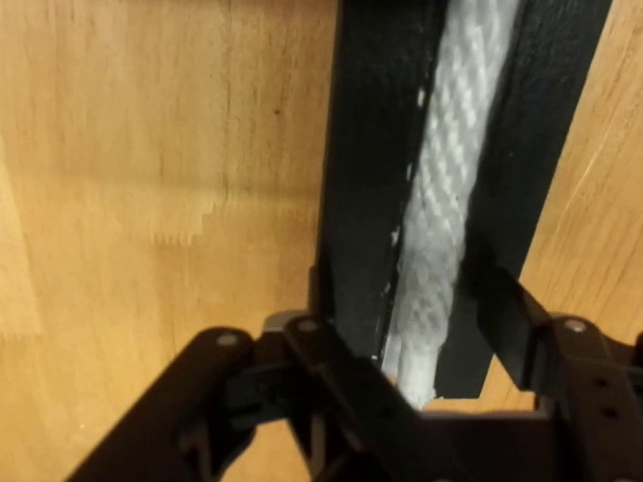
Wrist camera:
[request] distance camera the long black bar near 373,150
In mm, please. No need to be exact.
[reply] 145mm
